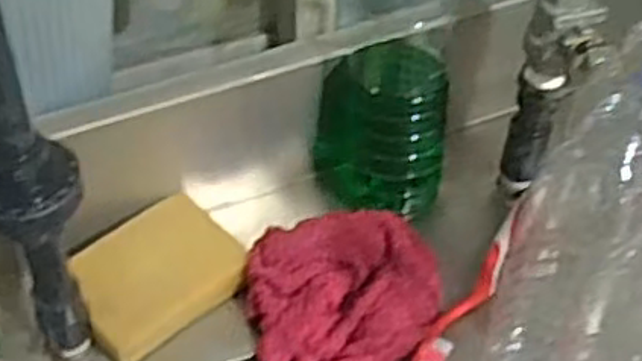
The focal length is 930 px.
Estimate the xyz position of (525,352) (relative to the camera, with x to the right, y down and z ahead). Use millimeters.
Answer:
(115, 97, 520)

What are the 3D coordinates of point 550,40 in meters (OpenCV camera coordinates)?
(0.129, -0.079, 0.528)

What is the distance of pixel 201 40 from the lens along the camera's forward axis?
0.693 m

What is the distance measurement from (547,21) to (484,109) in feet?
0.493

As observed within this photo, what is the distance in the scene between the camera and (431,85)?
1.832ft

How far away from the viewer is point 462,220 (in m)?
0.619

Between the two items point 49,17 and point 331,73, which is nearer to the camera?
point 49,17

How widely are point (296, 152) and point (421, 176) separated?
0.100 m

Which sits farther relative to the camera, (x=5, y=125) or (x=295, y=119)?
(x=295, y=119)

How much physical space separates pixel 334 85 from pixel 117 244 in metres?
0.167

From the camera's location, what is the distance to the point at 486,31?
63.6 cm

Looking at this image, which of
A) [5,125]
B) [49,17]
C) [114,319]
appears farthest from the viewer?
[114,319]

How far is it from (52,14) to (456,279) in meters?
0.297

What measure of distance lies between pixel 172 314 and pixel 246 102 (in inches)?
6.39

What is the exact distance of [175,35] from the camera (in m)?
0.685

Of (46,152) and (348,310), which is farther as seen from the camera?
(348,310)

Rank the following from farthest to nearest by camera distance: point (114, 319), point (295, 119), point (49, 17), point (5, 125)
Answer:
point (295, 119), point (114, 319), point (49, 17), point (5, 125)

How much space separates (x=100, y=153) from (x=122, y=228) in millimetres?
48

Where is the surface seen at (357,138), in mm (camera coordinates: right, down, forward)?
(23, -26, 589)

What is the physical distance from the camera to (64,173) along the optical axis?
0.434m

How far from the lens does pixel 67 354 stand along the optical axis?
20.81 inches

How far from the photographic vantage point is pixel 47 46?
0.494 m

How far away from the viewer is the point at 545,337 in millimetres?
515
